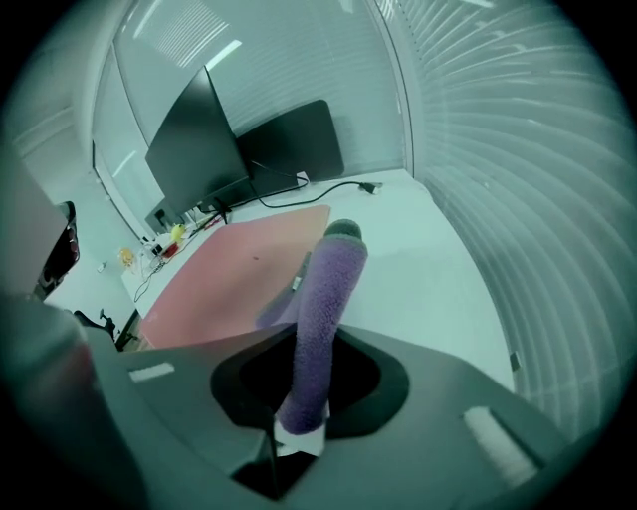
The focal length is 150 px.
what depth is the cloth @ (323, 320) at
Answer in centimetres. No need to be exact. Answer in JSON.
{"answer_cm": 8}
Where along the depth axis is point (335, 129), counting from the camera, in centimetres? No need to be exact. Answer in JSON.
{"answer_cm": 42}
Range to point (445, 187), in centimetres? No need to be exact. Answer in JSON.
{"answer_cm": 29}
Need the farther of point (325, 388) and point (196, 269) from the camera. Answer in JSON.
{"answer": "point (196, 269)"}
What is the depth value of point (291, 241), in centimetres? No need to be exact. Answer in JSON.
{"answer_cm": 31}
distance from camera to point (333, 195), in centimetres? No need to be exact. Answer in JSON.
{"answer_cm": 41}
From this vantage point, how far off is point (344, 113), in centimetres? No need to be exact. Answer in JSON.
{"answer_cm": 37}
